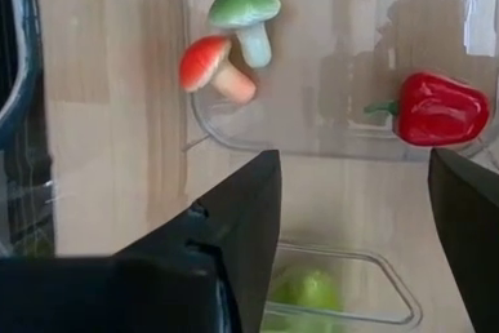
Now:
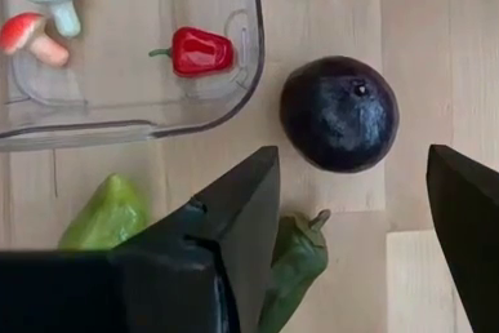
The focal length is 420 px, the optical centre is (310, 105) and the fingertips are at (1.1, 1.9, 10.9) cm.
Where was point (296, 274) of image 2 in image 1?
out of view
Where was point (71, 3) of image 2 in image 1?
[263, 24]
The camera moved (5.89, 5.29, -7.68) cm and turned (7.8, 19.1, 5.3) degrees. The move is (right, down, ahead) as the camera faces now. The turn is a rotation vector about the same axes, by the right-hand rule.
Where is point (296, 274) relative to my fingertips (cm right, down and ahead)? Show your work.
Same point in image 1: out of view, so can't triangulate
Depth by eye ≈ 23.5 cm
Right of the camera = (x − centre x) × depth ÷ focal length = (296 − 310) × 23.5 ÷ 420 = -0.8 cm
Down from the camera = (y − centre y) × depth ÷ focal length = (274 − 105) × 23.5 ÷ 420 = 9.5 cm
From the fingertips = (right, down, depth) − fingertips = (-0.8, 9.5, 23.5) − (1.1, 1.9, 10.9) = (-1.9, 7.6, 12.6) cm
If I closed now, would that point be between the fingertips? no
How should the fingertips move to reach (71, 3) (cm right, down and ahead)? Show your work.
Same point in image 1: (263, 24)
Lens distortion: small
With the camera's turn undone = (263, 24) rotated by (-7.8, -19.1, -5.3) degrees = (106, 89)
Disparity in y = 89 − 3 = 86 px
Pixels from centre = 89 − 105 = -16 px
Depth = (focal length × move down − pixels from centre × move ahead) ÷ disparity = (420 × 5.29 − (-16) × (-7.68)) ÷ 86 = (2221.8 − 122.88) ÷ 86 = 2098.92 ÷ 86 = 24.4 cm
Right of the camera = (x − centre x) × depth ÷ focal length = (71 − 310) × 24.4 ÷ 420 = -13.9 cm
Down from the camera = (y − centre y) × depth ÷ focal length = (3 − 105) × 24.4 ÷ 420 = -5.9 cm
From the fingertips = (right, down, depth) − fingertips = (-13.9, -5.9, 24.4) − (1.1, 1.9, 10.9) = (-15.0, -7.8, 13.5) cm
If I closed now, would that point be between the fingertips? no
